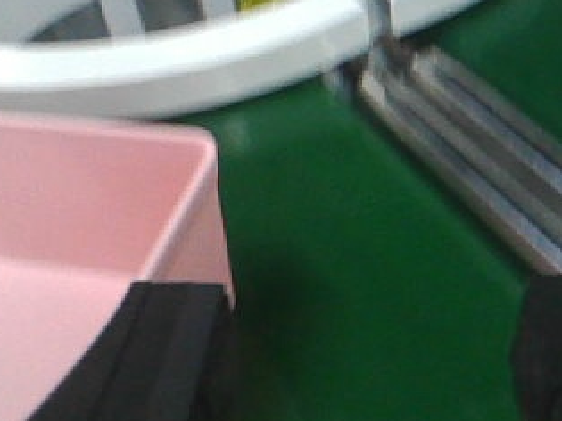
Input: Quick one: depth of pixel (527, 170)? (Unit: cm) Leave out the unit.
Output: 48
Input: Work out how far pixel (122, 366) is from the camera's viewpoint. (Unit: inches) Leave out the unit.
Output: 4
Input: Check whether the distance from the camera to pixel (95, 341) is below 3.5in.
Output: No
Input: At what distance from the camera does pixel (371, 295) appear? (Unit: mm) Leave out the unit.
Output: 436
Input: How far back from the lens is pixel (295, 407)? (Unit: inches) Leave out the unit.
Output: 16
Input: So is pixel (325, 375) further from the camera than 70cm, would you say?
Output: No
